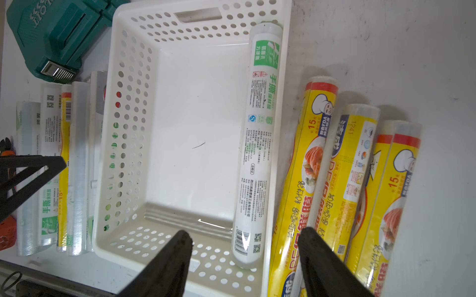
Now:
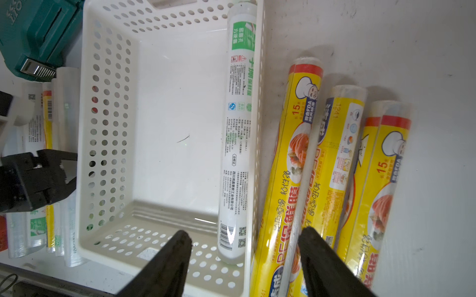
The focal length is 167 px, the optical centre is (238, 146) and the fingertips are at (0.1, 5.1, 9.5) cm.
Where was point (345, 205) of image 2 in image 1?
[357, 215]
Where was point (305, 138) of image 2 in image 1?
[320, 151]
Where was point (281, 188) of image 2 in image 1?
[295, 198]
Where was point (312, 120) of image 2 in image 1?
[327, 134]
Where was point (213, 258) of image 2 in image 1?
[227, 262]
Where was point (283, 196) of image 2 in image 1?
[297, 205]
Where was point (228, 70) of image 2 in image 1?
[249, 84]
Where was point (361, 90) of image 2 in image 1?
[375, 109]
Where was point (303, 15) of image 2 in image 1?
[320, 35]
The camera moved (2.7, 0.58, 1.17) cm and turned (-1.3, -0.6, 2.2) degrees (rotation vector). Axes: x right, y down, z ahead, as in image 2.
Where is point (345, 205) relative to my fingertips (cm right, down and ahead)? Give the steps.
In image 1: (357, 215)
Lens distortion: small
With the camera's turn undone = (357, 215) rotated by (1.3, 0.6, -2.2) degrees = (361, 206)
Parallax in x = 361 − 345 = 16 px
Pixels from centre = 361 − 238 = 123 px
Depth = (focal length × move right − pixels from centre × move ahead) / parallax = (167 × 2.7 − 123 × 1.17) / 16 = (450.9 − 143.91) / 16 = 306.99 / 16 = 19.2 cm
Right of the camera ≈ 12.4 cm
Down from the camera ≈ 6.3 cm
Offset = (right, down, depth) − fingertips = (12.4, 6.3, 19.2) − (0.1, 5.1, 9.5) = (12.3, 1.2, 9.7) cm
Would the fingertips close on that exact spot? no
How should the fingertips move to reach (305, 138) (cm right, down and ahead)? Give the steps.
In image 1: (320, 151)
Lens distortion: small
With the camera's turn undone = (320, 151) rotated by (1.3, 0.6, -2.2) degrees = (322, 144)
Parallax in x = 322 − 305 = 17 px
Pixels from centre = 322 − 238 = 84 px
Depth = (focal length × move right − pixels from centre × move ahead) / parallax = (167 × 2.7 − 84 × 1.17) / 17 = (450.9 − 98.28) / 17 = 352.62 / 17 = 20.7 cm
Right of the camera = (x − centre x) × depth / focal length = (305 − 238) × 20.7 / 167 = 8.3 cm
Down from the camera = (y − centre y) × depth / focal length = (138 − 146) × 20.7 / 167 = -1.0 cm
Offset = (right, down, depth) − fingertips = (8.3, -1.0, 20.7) − (0.1, 5.1, 9.5) = (8.2, -6.1, 11.2) cm
Would the fingertips close on that exact spot? no
